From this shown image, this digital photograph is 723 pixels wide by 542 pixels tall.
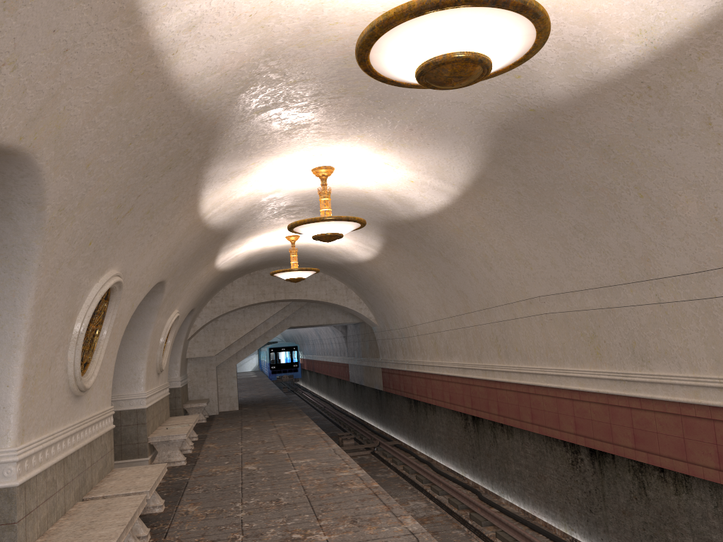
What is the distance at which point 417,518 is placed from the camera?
1016 cm

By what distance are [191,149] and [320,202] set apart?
271 centimetres

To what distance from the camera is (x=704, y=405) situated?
559 cm

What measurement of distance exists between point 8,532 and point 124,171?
8.58ft

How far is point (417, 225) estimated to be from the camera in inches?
387

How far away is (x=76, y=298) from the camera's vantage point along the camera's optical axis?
5.25 m

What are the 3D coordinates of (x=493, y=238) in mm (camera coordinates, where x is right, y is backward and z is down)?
(1758, -8361, -438)

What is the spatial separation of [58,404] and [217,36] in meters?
3.39

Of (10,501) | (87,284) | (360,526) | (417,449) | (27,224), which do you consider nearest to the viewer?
(27,224)

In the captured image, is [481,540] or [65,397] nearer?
[65,397]

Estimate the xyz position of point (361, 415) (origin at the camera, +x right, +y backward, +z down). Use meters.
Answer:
(-0.01, -22.61, 5.21)

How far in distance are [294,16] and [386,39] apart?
126 centimetres

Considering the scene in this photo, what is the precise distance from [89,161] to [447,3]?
2.48 metres

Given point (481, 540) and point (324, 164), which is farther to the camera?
point (481, 540)

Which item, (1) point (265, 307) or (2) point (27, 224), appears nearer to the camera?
(2) point (27, 224)

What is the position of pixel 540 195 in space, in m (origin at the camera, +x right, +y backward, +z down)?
(1.92, -6.71, -0.81)

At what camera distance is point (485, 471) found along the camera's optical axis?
36.5 ft

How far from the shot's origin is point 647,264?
5924mm

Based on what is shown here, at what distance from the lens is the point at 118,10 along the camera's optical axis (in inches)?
117

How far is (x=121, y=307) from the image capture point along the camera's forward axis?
7.14 m

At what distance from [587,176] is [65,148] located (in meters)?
4.44

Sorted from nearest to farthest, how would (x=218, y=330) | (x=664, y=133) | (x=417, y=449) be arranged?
(x=664, y=133), (x=417, y=449), (x=218, y=330)

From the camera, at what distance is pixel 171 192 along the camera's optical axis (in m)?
6.05
